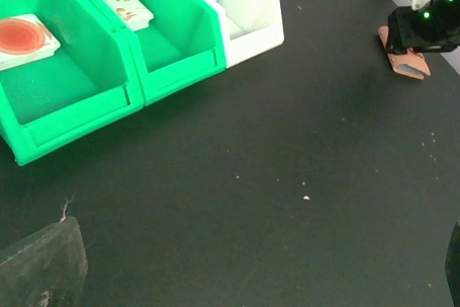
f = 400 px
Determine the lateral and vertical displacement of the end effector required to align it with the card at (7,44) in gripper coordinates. It's 10.2 inches to the left and 1.5 inches down.
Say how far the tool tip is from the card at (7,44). 15.7 inches away.
